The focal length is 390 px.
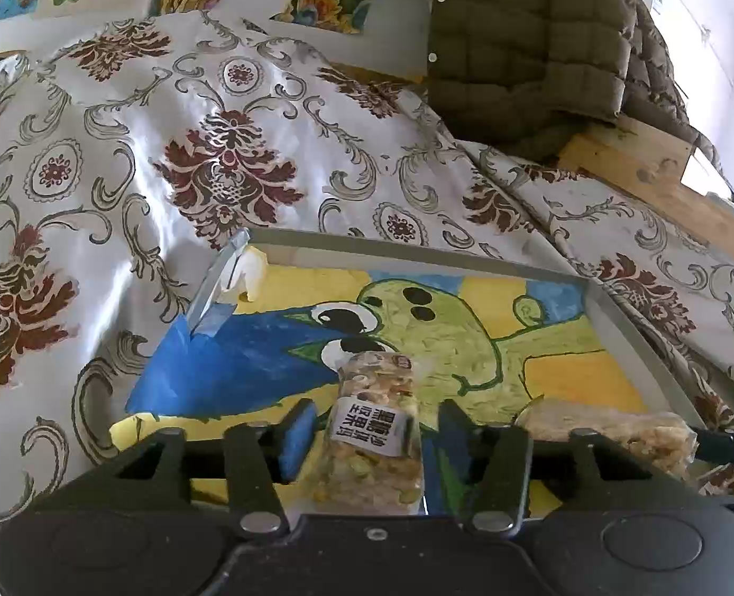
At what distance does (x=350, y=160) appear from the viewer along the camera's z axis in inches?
18.09

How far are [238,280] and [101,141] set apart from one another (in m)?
0.212

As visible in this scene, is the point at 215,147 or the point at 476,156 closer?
the point at 215,147

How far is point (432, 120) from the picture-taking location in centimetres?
67.9

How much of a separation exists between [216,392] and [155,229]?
17.0 cm

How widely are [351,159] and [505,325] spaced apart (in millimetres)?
273

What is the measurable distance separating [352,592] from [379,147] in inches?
19.71

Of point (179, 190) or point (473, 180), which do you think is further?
point (473, 180)

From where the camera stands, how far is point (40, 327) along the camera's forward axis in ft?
0.576

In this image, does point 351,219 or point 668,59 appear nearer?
point 351,219

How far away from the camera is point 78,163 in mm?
284

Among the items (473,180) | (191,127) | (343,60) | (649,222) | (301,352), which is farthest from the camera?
(343,60)

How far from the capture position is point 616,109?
0.475 metres

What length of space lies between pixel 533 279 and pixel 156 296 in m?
0.334

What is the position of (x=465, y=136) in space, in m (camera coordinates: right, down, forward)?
(0.181, -0.303, 0.681)

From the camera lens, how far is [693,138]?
0.543 metres

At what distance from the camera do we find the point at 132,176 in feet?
0.974

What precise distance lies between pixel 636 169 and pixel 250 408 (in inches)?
23.78

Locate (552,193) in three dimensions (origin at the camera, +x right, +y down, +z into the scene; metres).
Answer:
(0.263, -0.151, 0.505)

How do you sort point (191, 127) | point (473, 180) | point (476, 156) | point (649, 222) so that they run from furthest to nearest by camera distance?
point (476, 156) → point (473, 180) → point (649, 222) → point (191, 127)

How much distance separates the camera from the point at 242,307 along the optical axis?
277mm

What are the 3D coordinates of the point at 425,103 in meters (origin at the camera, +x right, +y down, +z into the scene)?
(0.112, -0.381, 0.703)

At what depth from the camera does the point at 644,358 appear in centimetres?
27.3
